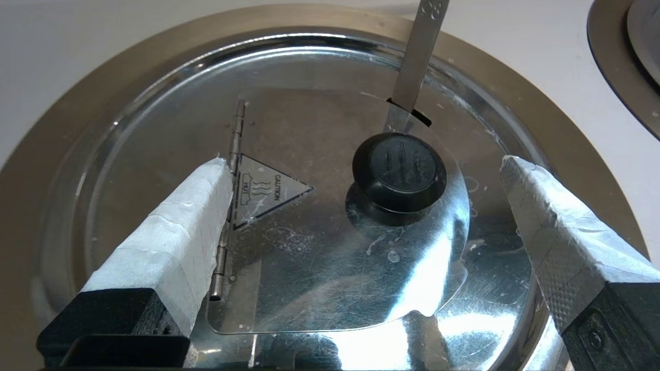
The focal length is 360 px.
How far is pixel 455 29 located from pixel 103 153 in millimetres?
246

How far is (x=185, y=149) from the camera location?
18.7 centimetres

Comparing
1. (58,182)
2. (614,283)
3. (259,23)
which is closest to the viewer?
(614,283)

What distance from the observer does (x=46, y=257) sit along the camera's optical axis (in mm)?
144

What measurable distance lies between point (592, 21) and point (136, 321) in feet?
1.171

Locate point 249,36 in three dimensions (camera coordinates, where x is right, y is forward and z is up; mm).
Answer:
(-51, 225, 94)

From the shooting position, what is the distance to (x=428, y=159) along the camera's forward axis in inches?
6.44

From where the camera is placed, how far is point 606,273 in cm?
7.7

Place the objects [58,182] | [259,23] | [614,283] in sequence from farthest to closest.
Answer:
[259,23], [58,182], [614,283]

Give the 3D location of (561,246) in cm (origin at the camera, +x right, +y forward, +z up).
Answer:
(6.1, 9.2, -1.6)

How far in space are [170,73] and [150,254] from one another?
0.503 ft

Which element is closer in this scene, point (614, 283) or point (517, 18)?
point (614, 283)

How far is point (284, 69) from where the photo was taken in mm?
222

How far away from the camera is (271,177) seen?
0.583 feet

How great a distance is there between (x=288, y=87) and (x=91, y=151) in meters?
0.109

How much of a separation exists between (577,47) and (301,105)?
214 millimetres

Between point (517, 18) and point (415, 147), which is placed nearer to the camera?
point (415, 147)

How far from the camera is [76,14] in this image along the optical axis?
0.254 m

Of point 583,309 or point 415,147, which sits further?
point 415,147

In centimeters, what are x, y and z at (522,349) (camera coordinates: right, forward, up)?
(7.7, 13.8, -6.5)

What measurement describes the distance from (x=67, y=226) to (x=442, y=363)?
0.543 feet

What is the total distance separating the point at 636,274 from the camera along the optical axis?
7.7 centimetres

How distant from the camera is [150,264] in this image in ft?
0.267
